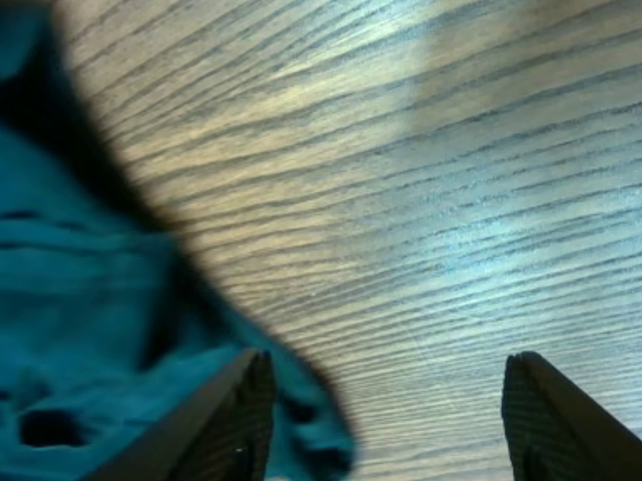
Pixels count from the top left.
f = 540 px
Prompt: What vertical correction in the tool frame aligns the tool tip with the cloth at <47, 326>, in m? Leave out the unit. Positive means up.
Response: -0.066

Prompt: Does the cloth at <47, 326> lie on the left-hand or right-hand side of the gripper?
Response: left

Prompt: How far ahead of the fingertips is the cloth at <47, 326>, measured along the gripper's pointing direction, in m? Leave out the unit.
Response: 0.092

